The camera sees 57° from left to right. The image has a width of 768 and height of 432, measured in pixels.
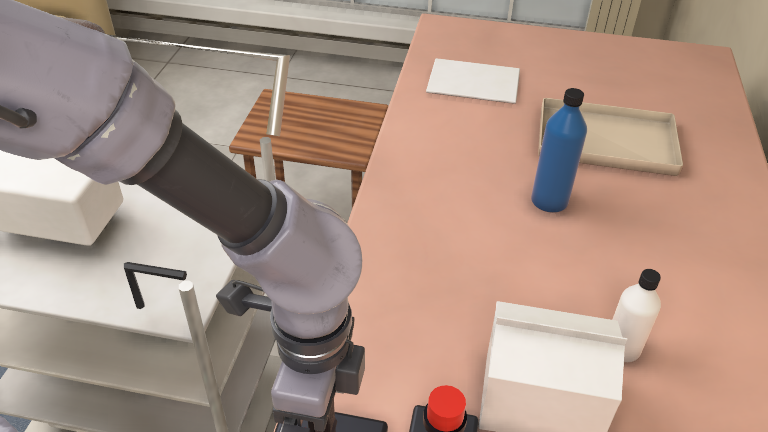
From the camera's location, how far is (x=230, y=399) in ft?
5.273

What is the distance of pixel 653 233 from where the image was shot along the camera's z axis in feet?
4.569

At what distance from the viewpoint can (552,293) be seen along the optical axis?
4.178 feet

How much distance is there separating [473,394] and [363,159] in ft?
3.919

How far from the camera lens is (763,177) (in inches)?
60.12

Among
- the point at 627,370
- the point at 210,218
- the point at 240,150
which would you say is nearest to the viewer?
the point at 210,218

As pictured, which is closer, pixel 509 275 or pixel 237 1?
pixel 509 275

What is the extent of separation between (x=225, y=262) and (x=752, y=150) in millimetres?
1176

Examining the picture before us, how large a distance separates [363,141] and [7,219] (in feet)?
3.803

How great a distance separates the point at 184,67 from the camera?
3.619 m

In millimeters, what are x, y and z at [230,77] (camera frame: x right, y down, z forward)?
(-765, -691, 3557)

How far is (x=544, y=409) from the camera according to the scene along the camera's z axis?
1004 mm

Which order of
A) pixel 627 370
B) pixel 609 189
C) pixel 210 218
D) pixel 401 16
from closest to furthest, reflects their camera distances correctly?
pixel 210 218
pixel 627 370
pixel 609 189
pixel 401 16

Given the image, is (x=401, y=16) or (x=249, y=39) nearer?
(x=401, y=16)

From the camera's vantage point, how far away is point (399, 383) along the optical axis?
1.128 meters

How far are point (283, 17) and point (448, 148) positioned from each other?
2.045 m

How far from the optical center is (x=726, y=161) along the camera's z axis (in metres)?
1.566

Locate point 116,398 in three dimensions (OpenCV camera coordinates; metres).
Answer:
(-0.601, 0.410, 1.604)

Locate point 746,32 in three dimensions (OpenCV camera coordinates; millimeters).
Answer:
(1109, -562, 2183)

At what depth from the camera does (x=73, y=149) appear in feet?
1.257

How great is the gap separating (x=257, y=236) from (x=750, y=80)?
6.596ft

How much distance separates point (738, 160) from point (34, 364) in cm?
154.4
